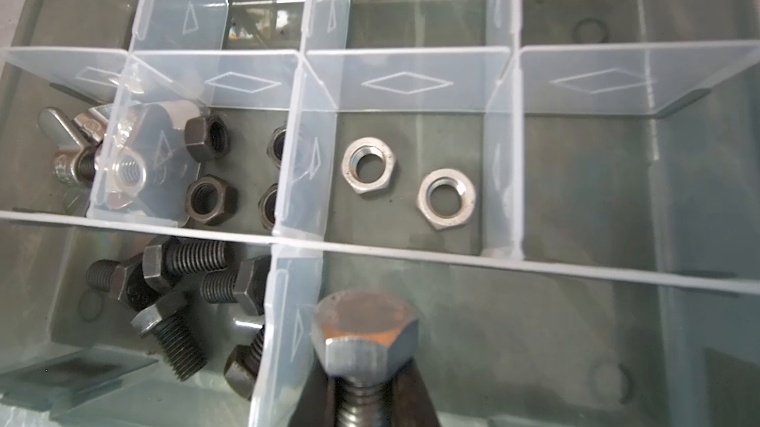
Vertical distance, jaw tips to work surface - 6.2 cm
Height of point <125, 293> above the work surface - 2.4 cm
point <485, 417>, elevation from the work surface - 0.0 cm
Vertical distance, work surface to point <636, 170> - 0.0 cm
